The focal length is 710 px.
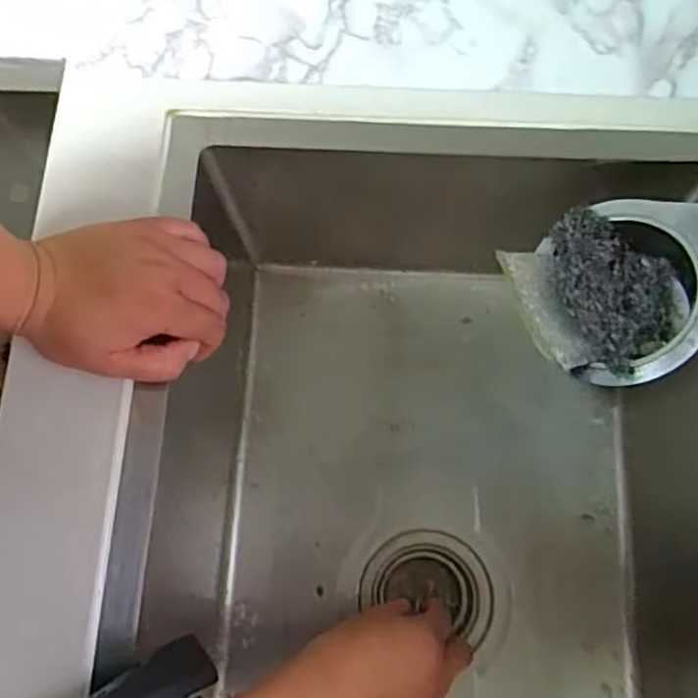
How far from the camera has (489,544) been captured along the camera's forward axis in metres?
0.595

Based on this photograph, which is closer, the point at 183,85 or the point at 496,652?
the point at 183,85

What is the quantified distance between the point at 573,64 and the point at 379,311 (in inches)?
10.39

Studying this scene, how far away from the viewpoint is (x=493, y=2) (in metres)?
0.515

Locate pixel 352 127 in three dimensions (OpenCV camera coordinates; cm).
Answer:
(0.2, -15.4, 49.4)

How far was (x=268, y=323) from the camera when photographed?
65.0 cm

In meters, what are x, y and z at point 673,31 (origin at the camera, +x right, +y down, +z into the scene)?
(0.228, -0.223, 0.499)

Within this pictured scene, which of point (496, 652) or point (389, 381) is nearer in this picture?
point (496, 652)

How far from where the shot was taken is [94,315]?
1.374 feet

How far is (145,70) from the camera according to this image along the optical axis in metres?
0.507

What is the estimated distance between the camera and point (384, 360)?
25.59 inches

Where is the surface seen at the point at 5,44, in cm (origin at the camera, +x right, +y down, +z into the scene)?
(-25.1, -22.2, 51.6)

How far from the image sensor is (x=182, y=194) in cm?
50.4

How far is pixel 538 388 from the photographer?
625mm

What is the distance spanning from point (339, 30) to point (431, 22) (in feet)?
0.219

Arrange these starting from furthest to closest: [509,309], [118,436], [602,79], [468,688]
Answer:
[509,309] > [468,688] > [602,79] > [118,436]

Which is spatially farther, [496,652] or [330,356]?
[330,356]

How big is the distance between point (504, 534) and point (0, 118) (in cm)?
108.5

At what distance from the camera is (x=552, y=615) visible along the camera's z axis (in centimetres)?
58.1

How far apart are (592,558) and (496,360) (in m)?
0.185

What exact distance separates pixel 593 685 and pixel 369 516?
224mm

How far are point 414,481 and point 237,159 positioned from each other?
30.5cm

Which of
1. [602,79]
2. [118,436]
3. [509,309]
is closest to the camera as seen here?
[118,436]
